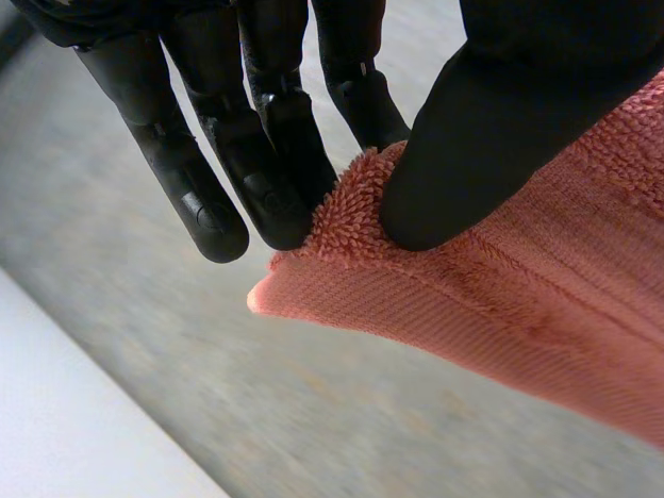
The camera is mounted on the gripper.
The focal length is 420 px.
Operator: the depth at pixel (551, 427)? Report lengths in inches. No need to be exact. Don't use digits.
Robot: twenty-three inches
Operator: Does pixel (266, 333) lie farther from the camera than pixel (465, 490)? Answer yes or no.
Robot: yes
Operator: Quick one: depth of pixel (47, 312)? Report lengths in inches. No need to be exact. Don't use digits.
Robot: thirty-three inches
